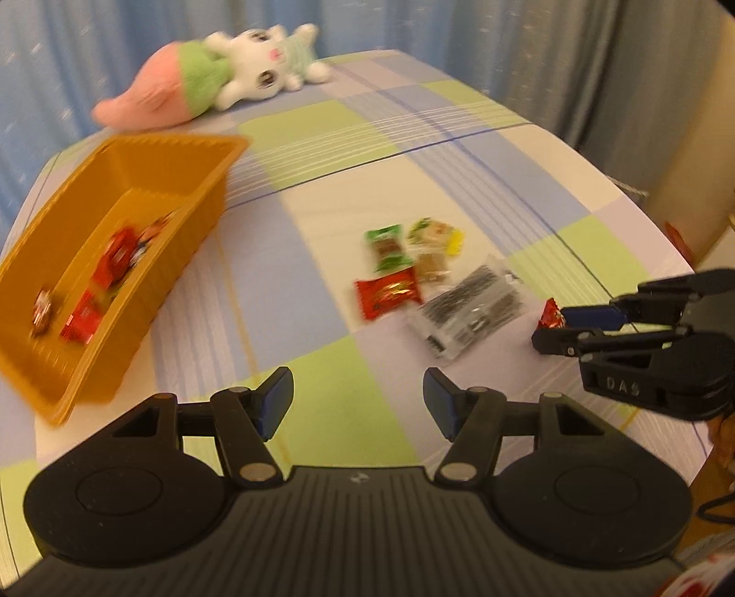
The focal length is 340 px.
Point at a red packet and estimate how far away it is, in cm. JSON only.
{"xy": [381, 295], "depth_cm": 23.5}
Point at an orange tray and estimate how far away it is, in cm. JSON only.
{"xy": [133, 179], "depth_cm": 31.7}
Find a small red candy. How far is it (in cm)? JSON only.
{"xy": [113, 264], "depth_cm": 24.1}
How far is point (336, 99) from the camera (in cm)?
44.4
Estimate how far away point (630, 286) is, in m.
0.25
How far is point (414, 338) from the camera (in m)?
0.23
